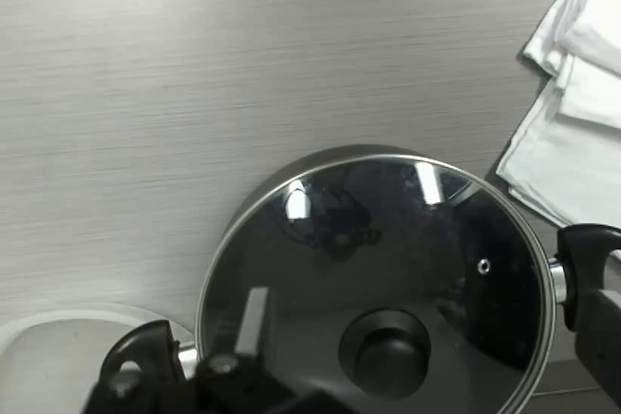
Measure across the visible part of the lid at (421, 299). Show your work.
Actual span ≈ 23.2 cm
Endpoints: (234, 222), (547, 351)
Span in the image = sqrt((547 - 234)^2 + (351 - 222)^2) = 339 px
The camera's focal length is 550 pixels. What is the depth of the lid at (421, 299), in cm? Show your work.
Distance = focal length * actual span / span in the image = 550 * 23.2 / 339 = 37.6 cm
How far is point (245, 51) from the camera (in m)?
0.42
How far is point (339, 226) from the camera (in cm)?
35.2
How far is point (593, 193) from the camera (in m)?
0.47
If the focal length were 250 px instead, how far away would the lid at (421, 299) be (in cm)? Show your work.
Distance = focal length * actual span / span in the image = 250 * 23.2 / 339 = 17.1 cm
